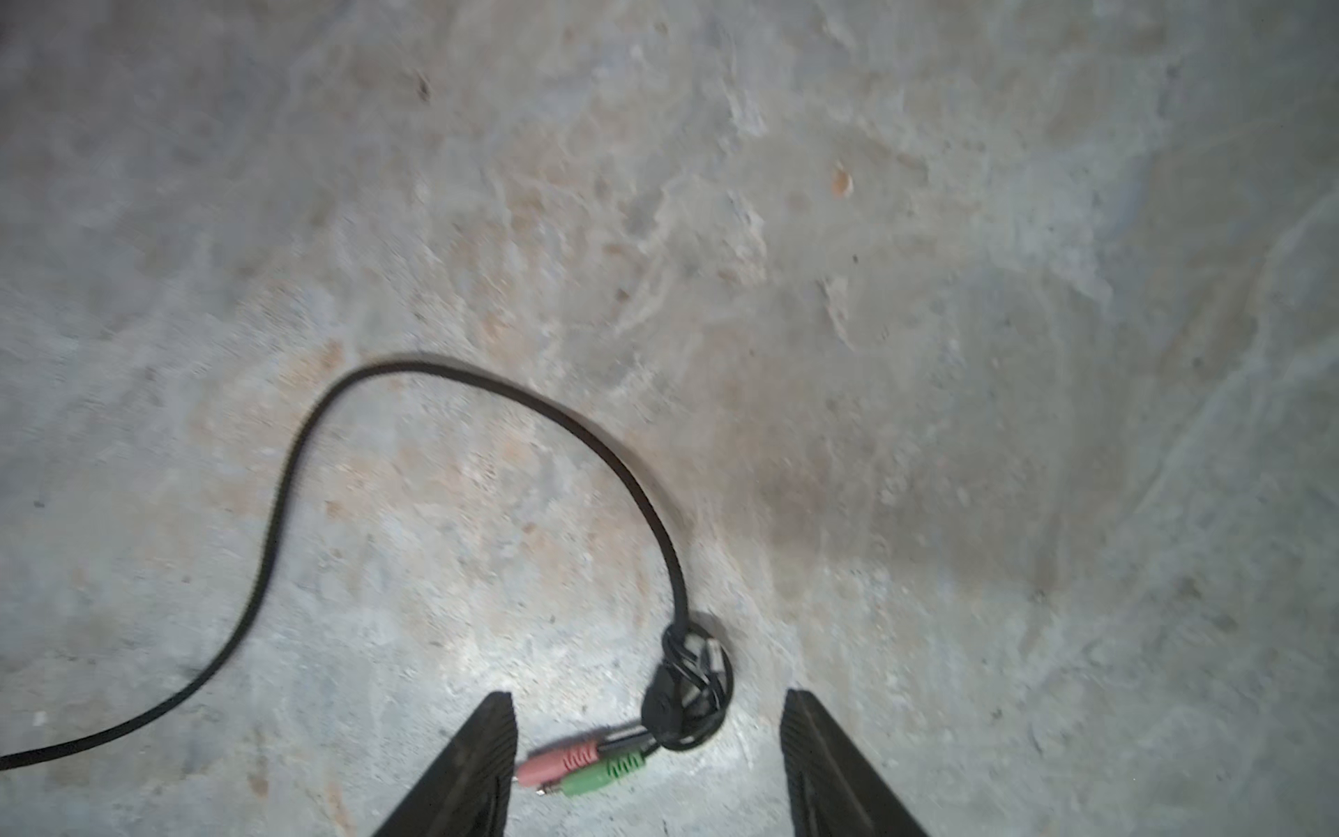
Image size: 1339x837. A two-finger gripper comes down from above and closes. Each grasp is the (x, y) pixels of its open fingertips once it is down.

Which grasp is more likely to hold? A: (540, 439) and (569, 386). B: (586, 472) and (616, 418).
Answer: A

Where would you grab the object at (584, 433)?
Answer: [[540, 444], [568, 379]]

